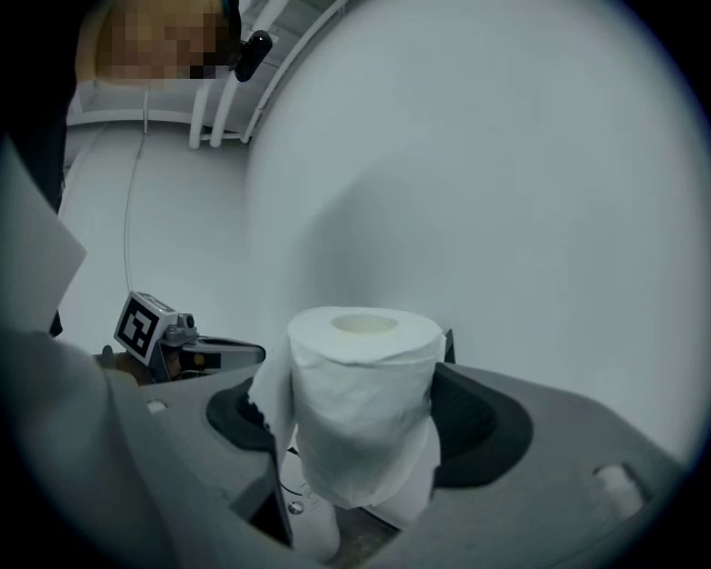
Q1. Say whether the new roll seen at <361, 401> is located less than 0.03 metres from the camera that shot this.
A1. no

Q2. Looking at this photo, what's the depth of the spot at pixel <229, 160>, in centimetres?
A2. 102.0

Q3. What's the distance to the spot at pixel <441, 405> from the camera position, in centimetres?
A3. 6.4

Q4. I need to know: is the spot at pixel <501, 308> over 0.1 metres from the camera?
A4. yes

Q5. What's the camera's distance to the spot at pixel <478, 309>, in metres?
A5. 0.184

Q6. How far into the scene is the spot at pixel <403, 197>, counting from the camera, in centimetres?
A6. 24.3

